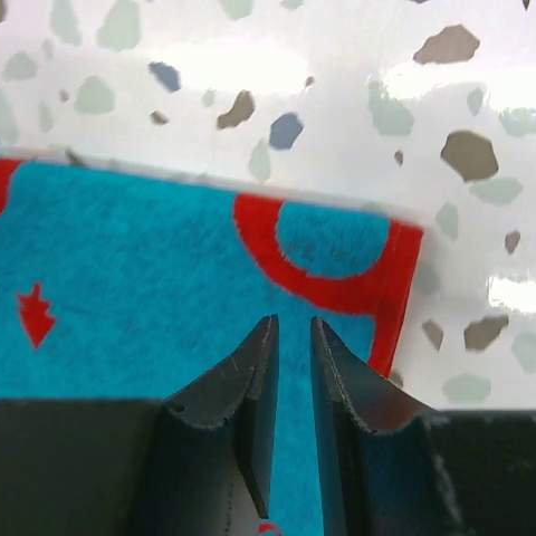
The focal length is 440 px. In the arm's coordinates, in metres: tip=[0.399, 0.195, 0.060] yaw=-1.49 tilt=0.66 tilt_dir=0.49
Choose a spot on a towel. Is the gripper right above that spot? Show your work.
Towel: at (83, 281)
Where the gripper would land: (319, 296)
Gap right in the picture ≈ -0.124 m
Gap up in the picture ≈ -0.006 m (measured in the arm's xy plane; from this camera angle, the point appears above the landing spot)
Picture right, in the arm's axes = (cos(yaw), sin(yaw)) = (cos(-1.49), sin(-1.49)) = (0.081, -0.997)
Picture up, in the arm's axes = (-sin(yaw), cos(yaw)) = (0.997, 0.081)
Move = gap right × picture right + gap up × picture up = -0.124 × (0.081, -0.997) + (-0.006) × (0.997, 0.081) = (-0.016, 0.123) m
New position = tip + move = (0.399, 0.195) + (-0.016, 0.123) = (0.383, 0.318) m
Distance to move = √((-0.016)² + 0.123²) = 0.124 m
Lined up (within 0.02 m)? 0.124 ≥ 0.02, so no
